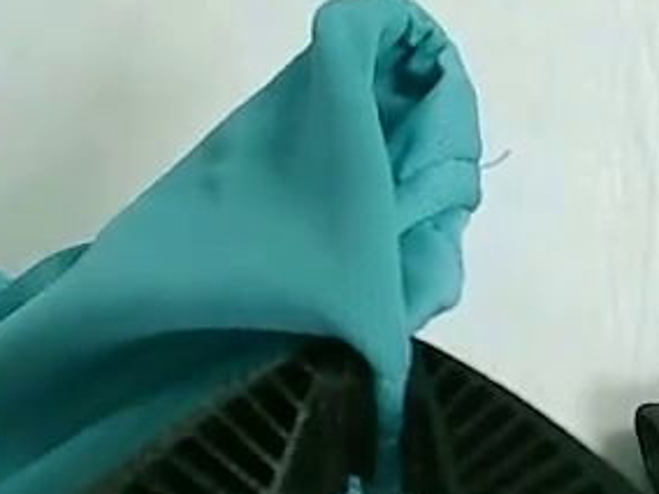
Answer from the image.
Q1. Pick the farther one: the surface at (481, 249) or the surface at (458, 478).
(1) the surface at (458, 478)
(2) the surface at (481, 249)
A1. 2

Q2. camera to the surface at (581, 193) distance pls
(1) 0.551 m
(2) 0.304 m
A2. 2

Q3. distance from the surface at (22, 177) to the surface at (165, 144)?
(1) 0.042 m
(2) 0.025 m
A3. 1

